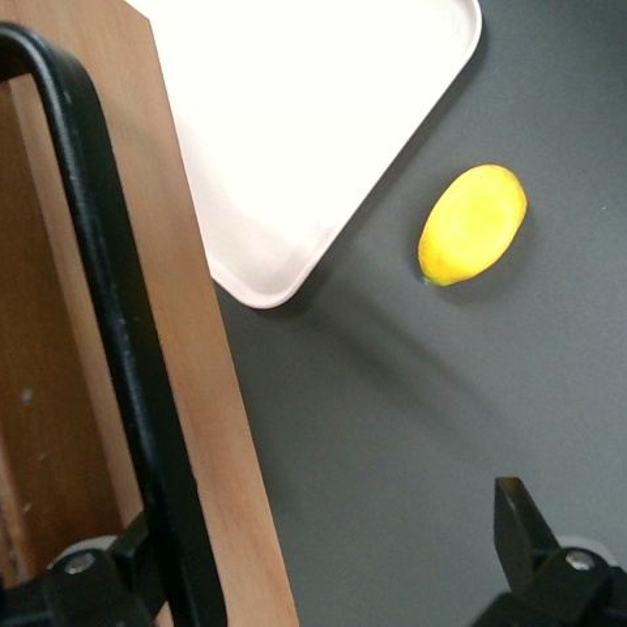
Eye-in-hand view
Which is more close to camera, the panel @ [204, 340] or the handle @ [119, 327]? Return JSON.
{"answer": "handle"}

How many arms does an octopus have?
An octopus has eight arms.

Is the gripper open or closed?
The gripper is open, with its two fingers spread apart.

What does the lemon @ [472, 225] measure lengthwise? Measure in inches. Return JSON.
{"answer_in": 3.4}

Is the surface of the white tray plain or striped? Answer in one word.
Plain

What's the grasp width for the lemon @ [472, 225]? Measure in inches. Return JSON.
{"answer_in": 2.2}

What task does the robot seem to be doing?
possibly opening or closing a wooden drawer

